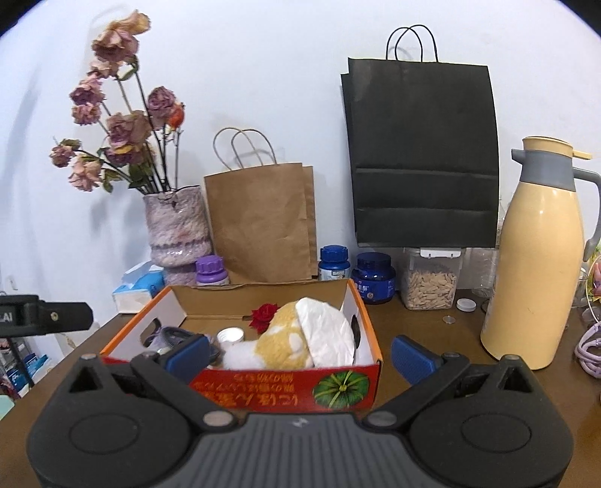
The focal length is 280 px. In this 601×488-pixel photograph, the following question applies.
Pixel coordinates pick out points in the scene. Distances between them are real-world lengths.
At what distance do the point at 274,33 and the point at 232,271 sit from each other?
520 mm

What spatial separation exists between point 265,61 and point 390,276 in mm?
504

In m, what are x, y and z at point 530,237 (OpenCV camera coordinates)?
(0.279, -0.041, 0.253)

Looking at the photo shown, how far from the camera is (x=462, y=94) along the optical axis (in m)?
0.328

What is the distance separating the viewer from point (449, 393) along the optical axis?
69 mm

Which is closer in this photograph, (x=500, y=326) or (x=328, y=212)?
(x=500, y=326)

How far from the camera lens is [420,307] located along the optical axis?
18.72 inches

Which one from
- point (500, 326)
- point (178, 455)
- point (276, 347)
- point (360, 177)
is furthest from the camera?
point (360, 177)

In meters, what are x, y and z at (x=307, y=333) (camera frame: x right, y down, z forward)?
(0.007, 0.068, 0.302)

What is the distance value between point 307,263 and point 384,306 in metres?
0.165

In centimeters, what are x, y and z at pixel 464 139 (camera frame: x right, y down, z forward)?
(26.2, -21.1, 35.6)

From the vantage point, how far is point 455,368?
7.6 centimetres

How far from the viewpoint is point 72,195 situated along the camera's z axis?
24.56 inches

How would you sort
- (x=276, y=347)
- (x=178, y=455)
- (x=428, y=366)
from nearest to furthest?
(x=178, y=455) < (x=428, y=366) < (x=276, y=347)

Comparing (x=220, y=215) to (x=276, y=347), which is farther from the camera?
(x=220, y=215)

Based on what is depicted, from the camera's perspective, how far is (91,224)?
0.647m

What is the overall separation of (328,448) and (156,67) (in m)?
0.760

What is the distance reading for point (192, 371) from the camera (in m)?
0.108

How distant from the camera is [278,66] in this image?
0.451m

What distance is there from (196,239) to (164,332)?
222mm

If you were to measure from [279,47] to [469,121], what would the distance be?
392mm

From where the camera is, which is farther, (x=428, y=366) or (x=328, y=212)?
(x=328, y=212)

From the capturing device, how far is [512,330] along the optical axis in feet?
0.943
